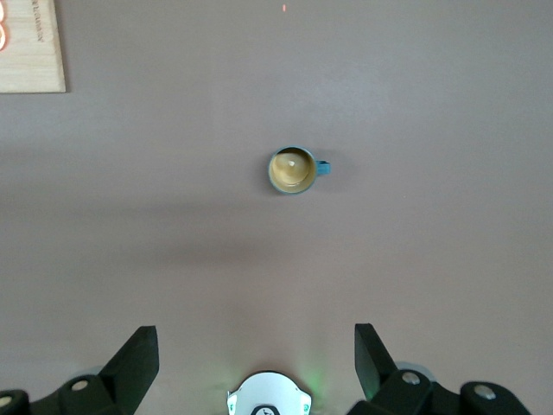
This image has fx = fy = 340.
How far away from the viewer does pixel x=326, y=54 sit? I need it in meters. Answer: 0.609 meters
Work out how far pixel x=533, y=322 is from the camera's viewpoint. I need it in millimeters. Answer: 701 millimeters
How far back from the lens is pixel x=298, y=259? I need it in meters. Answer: 0.692 meters
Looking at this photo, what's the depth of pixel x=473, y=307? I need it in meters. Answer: 0.699 meters
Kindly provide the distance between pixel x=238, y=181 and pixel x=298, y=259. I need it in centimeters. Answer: 20.0 centimeters
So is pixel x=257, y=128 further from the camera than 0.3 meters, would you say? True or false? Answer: True
